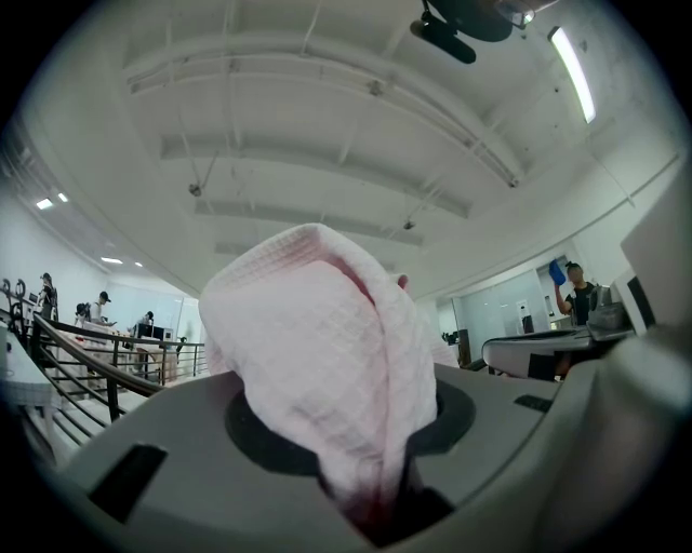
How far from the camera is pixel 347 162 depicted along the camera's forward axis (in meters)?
2.117

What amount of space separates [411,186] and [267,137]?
2.325m

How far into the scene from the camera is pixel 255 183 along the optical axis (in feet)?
7.614

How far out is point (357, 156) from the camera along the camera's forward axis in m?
2.015

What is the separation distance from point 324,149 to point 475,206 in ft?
10.309

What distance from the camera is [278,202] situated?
2816mm

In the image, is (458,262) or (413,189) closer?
(413,189)

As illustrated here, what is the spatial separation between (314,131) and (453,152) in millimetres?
1969

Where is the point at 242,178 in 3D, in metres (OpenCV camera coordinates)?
(-1.749, -1.563, 2.187)

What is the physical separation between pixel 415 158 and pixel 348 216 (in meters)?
1.708

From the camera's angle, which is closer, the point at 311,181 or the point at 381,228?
the point at 311,181

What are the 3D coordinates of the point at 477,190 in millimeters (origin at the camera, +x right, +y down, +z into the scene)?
(2424, -1547, 2375)

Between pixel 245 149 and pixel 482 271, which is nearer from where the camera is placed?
pixel 245 149

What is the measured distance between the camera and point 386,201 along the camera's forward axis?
9.447 feet

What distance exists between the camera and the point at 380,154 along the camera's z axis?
6.535 feet

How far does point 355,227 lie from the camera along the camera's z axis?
3591 mm

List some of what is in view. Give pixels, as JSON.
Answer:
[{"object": "cloth", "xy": [324, 358]}]

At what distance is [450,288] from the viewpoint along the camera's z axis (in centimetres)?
351.7
